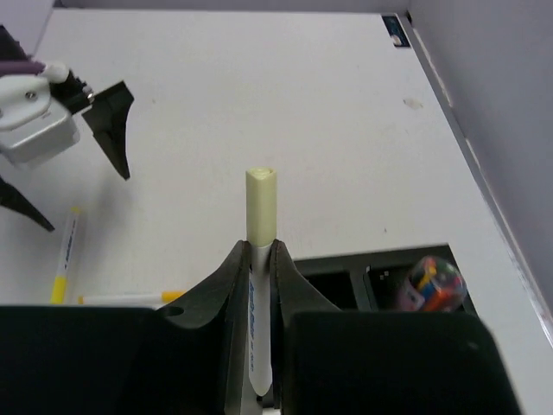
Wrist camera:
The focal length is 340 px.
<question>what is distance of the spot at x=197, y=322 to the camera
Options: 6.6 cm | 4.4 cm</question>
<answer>6.6 cm</answer>
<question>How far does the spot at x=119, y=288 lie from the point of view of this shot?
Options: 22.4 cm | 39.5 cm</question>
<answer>39.5 cm</answer>
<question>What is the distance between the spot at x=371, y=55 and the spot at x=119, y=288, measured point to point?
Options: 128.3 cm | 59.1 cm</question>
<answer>59.1 cm</answer>
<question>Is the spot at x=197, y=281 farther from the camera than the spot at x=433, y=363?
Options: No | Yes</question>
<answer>Yes</answer>
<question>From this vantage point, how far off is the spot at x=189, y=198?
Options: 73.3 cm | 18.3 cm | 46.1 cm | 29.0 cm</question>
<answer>46.1 cm</answer>
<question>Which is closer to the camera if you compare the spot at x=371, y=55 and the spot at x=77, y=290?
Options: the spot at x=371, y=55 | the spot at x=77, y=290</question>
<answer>the spot at x=77, y=290</answer>
